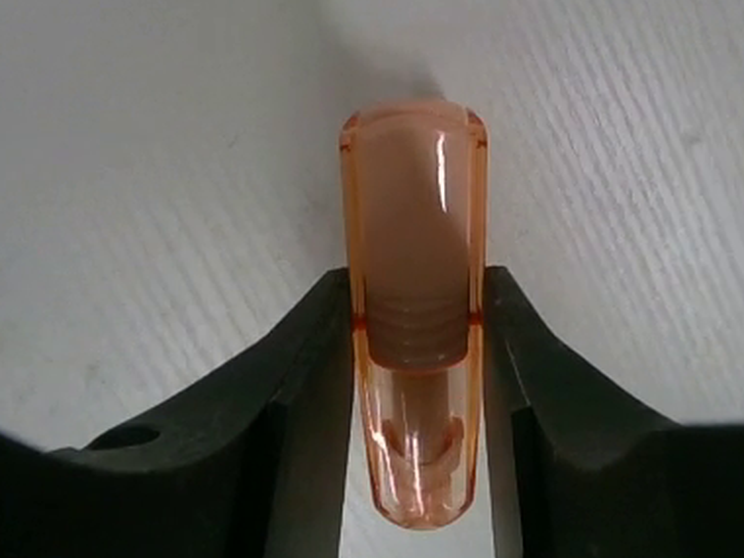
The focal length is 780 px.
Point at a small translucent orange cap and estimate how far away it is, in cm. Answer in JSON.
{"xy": [412, 155], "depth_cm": 13.8}
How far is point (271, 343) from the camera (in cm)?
10.4
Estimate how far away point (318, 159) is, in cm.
15.6
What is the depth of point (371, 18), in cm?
15.1
